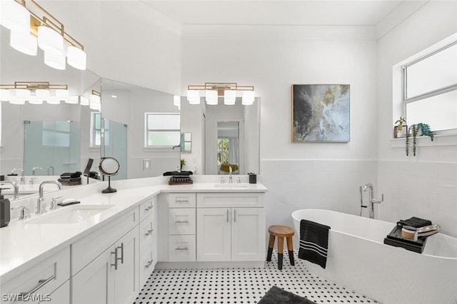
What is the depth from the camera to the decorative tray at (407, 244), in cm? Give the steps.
Edges: (386, 235), (424, 247)
Real span across the line of sight ~ 32.2 cm
Span in the image = sqrt((424 - 386)**2 + (247 - 235)**2) = 40 px
Focal length ~ 200 px
Distance = focal length * real span / span in the image = 200 * 32.2 / 40 = 161.0 cm
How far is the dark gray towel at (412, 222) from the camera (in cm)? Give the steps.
Edges: (399, 220), (432, 224)
Real span across the line of sight ~ 31.8 cm
Span in the image = sqrt((432 - 399)**2 + (224 - 220)**2) = 33 px
Distance = focal length * real span / span in the image = 200 * 31.8 / 33 = 192.7 cm
